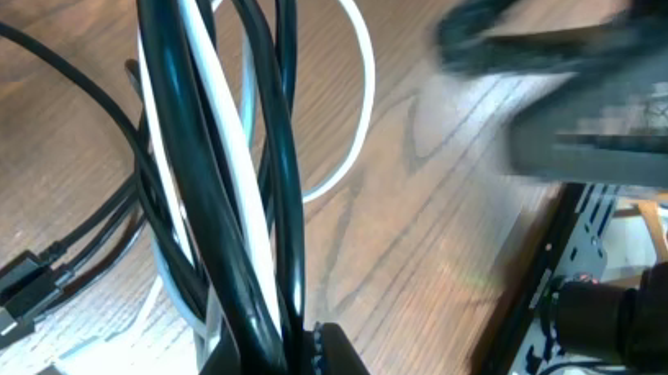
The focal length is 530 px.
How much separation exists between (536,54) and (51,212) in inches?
8.92

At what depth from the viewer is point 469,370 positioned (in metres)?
0.455

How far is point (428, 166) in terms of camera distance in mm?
436

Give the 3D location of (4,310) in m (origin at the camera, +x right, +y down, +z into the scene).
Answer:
(-0.151, 0.057, 0.233)

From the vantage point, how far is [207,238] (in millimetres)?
79

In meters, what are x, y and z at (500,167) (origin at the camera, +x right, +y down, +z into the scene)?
(0.150, -0.018, 0.498)

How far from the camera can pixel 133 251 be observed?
0.280 meters

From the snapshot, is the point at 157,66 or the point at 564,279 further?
the point at 564,279

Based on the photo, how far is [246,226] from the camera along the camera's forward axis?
0.086 metres

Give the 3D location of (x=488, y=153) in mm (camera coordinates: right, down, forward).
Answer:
(137, -31, 489)

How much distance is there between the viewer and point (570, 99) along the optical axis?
0.105m

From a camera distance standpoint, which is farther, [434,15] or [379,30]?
[434,15]

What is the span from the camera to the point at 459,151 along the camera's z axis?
18.18 inches

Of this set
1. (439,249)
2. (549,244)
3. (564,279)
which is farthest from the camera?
(549,244)

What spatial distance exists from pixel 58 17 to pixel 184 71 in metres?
0.230

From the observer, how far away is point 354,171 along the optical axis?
38.5 cm

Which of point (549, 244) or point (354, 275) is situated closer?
point (354, 275)

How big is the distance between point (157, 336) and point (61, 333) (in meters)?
0.051

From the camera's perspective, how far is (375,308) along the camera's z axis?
1.282 feet

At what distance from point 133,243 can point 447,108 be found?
285mm

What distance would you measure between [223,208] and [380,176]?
12.83 inches

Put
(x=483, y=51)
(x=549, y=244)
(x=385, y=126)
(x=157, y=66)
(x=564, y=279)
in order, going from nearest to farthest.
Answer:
(x=157, y=66)
(x=483, y=51)
(x=385, y=126)
(x=564, y=279)
(x=549, y=244)

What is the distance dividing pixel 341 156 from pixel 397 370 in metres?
0.164
